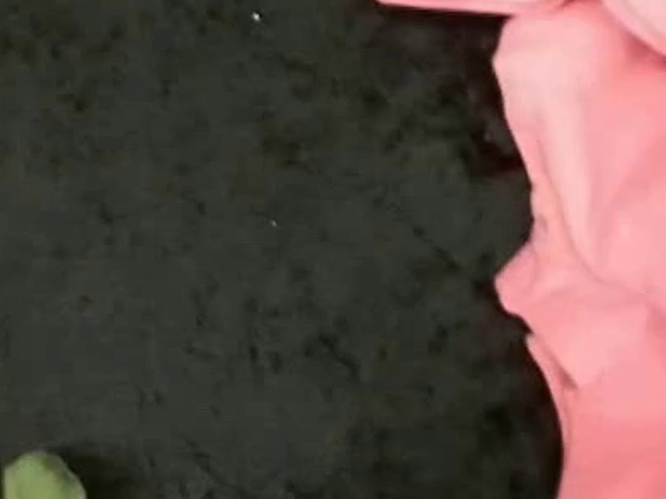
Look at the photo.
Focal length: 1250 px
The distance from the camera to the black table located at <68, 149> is 0.418m.
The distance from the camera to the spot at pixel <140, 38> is 0.412m.
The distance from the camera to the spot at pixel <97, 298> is 0.423m.
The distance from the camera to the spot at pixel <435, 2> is 0.390m.
